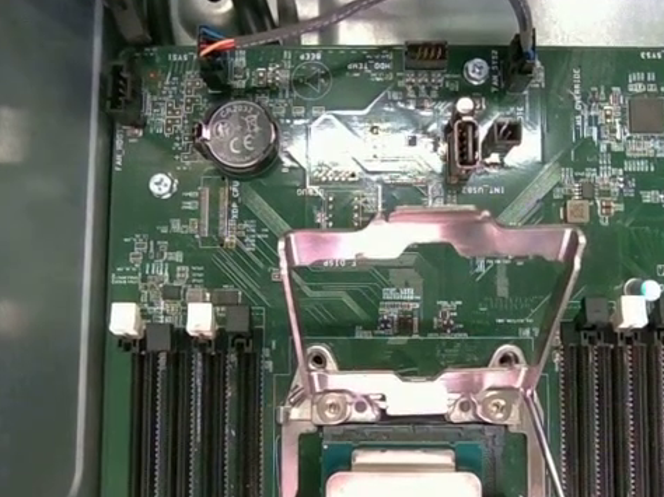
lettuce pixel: not in frame
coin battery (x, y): (240, 133)
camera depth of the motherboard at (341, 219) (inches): 6.5
